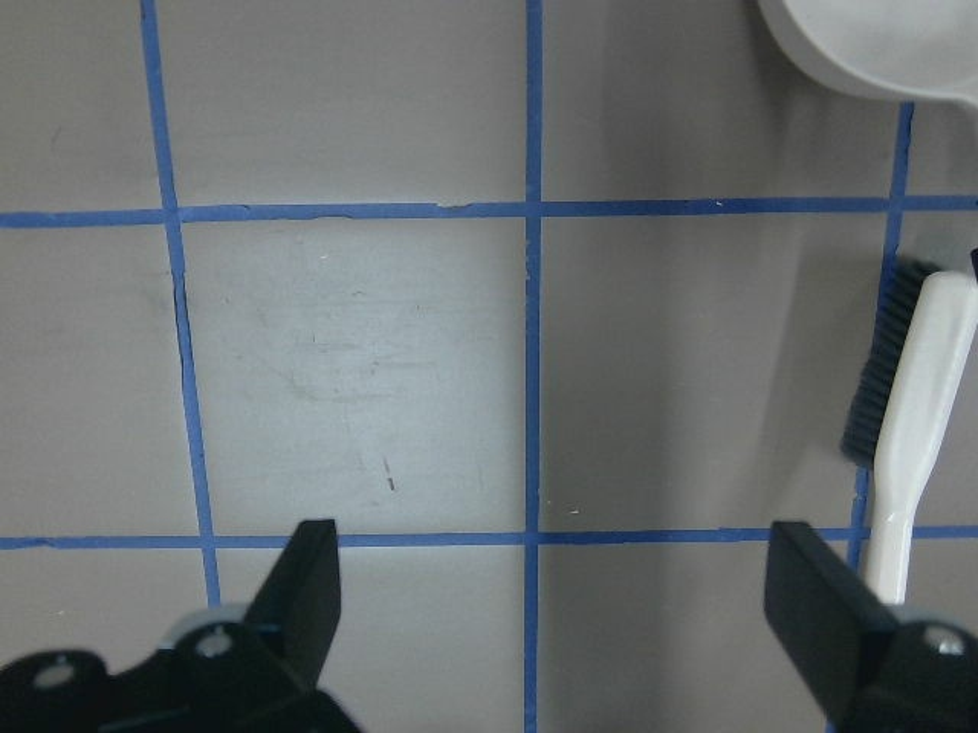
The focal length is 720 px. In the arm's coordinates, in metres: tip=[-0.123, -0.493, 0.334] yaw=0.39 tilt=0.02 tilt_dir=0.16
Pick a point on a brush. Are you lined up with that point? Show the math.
Brush: pixel (928, 309)
Where the gripper would land: (518, 317)
Gap right in the picture ≈ 0.246 m
Gap up in the picture ≈ 0.009 m
Picture right, in the arm's axes = (cos(yaw), sin(yaw)) = (cos(0.39), sin(0.39)) = (0.925, 0.380)
Picture up, in the arm's axes = (-sin(yaw), cos(yaw)) = (-0.380, 0.925)
Move = gap right · picture right + gap up · picture up = 0.246 · (0.925, 0.380) + 0.009 · (-0.380, 0.925) = (0.224, 0.102) m
Goal = tip + move = (-0.123, -0.493) + (0.224, 0.102) = (0.101, -0.391) m
Length of the move = √(0.224² + 0.102²) = 0.246 m
Lined up (within 0.02 m)? 0.246 ≥ 0.02, so no
